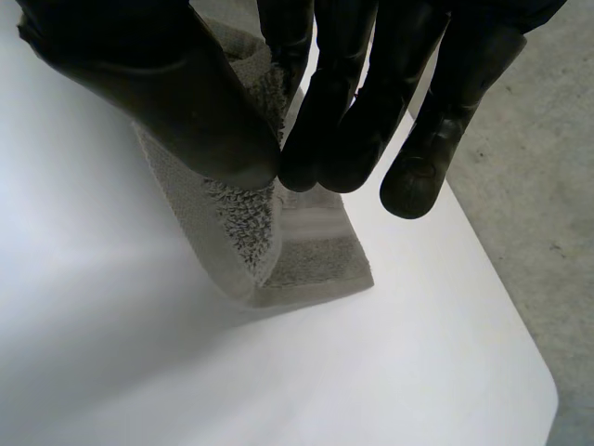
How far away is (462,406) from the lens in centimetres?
44.0

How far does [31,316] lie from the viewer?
221mm

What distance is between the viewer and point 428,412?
0.396 m

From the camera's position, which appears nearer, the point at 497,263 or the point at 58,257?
the point at 58,257

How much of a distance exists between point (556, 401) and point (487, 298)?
21.9 cm

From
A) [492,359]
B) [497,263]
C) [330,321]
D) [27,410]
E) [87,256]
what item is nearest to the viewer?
[27,410]

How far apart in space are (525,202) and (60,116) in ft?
2.252

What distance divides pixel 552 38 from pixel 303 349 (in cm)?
61.7

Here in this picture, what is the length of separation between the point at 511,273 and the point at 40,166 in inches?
28.56

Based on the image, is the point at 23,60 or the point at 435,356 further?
the point at 435,356

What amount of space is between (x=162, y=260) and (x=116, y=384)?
89mm

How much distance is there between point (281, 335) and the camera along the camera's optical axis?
1.051 feet

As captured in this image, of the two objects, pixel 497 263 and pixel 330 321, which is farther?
pixel 497 263

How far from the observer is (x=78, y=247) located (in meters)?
0.251

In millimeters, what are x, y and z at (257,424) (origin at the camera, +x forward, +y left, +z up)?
(278, 28, -156)

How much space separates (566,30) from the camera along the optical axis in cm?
55.8

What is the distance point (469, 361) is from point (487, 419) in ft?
0.231

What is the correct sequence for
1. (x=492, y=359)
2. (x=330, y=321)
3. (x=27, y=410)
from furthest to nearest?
(x=492, y=359), (x=330, y=321), (x=27, y=410)

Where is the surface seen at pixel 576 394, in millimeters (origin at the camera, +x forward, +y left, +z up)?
(630, -492, -303)

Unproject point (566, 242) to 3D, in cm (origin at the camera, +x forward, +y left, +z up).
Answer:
(60.4, -45.5, -3.8)

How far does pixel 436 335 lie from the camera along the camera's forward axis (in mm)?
466

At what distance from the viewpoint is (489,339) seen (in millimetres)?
554

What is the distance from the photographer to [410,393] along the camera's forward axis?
1.282 ft
